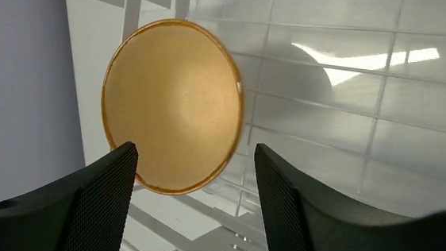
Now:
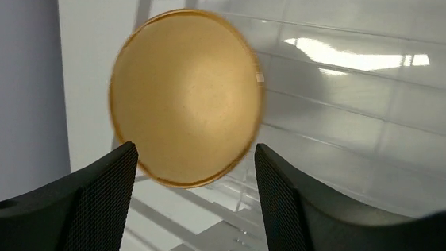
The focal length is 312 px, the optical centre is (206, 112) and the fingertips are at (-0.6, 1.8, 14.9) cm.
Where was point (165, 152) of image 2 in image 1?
[156, 160]
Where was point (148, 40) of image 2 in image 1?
[134, 52]
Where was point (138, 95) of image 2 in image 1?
[129, 105]
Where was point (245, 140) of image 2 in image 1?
[230, 145]
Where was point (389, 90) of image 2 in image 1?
[380, 87]
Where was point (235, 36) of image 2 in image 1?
[214, 43]
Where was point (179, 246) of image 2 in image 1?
out of view
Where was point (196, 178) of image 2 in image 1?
[186, 184]
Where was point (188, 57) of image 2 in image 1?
[177, 65]
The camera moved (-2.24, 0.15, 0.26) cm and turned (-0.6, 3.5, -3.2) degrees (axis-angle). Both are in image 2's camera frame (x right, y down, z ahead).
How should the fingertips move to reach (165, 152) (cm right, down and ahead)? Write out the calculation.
Match in image 1: (156, 160)
Lens distortion: small
With the camera's turn undone = (156, 160) rotated by (0.6, -3.5, 3.2) degrees = (134, 154)
Shift in x = 134 - 165 = -31 px
Pixels from centre = 134 - 206 = -72 px
Depth = (focal length * move right - pixels from centre * move ahead) / shift = (312 * (-2.24) - (-72) * 0.26) / (-31) = (-698.88 - (-18.72)) / (-31) = -680.16 / (-31) = 21.9 cm
Right of the camera = (x - centre x) * depth / focal length = (165 - 206) * 21.9 / 312 = -2.9 cm
Down from the camera = (y - centre y) * depth / focal length = (152 - 112) * 21.9 / 312 = 2.8 cm
Offset = (right, down, depth) - fingertips = (-2.9, 2.8, 21.9) - (-0.6, 1.8, 14.9) = (-2.3, 1.0, 7.0) cm
Between the fingers? no
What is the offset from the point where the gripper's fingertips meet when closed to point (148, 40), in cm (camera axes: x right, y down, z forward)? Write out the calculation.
Match in image 1: (134, 52)
Lens distortion: small
With the camera's turn undone = (134, 52) rotated by (0.6, -3.5, 3.2) degrees = (117, 43)
Shift in x = 117 - 148 = -31 px
Pixels from centre = 117 - 206 = -89 px
Depth = (focal length * move right - pixels from centre * move ahead) / shift = (312 * (-2.24) - (-89) * 0.26) / (-31) = (-698.88 - (-23.14)) / (-31) = -675.74 / (-31) = 21.8 cm
Right of the camera = (x - centre x) * depth / focal length = (148 - 206) * 21.8 / 312 = -4.1 cm
Down from the camera = (y - centre y) * depth / focal length = (40 - 112) * 21.8 / 312 = -5.0 cm
Offset = (right, down, depth) - fingertips = (-4.1, -5.0, 21.8) - (-0.6, 1.8, 14.9) = (-3.5, -6.8, 6.9) cm
Between the fingers? no
